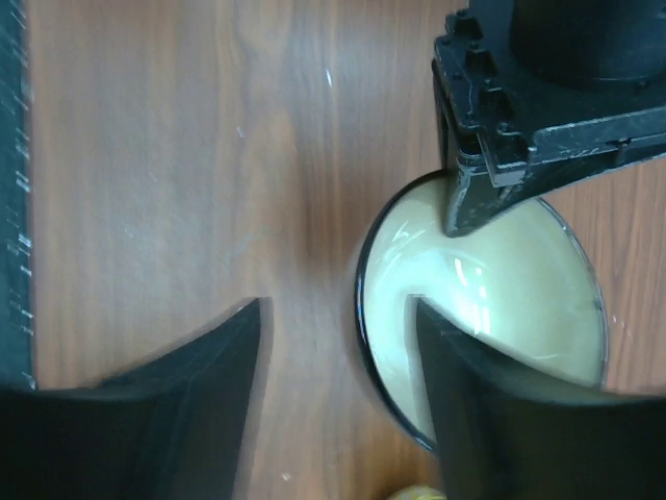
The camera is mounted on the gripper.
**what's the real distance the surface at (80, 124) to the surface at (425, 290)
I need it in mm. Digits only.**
288

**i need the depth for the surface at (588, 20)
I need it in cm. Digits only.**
10.6

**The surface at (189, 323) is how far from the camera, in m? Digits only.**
0.347

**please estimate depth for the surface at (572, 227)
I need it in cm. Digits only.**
41.8

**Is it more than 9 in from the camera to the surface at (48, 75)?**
yes

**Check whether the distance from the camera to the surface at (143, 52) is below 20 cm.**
no

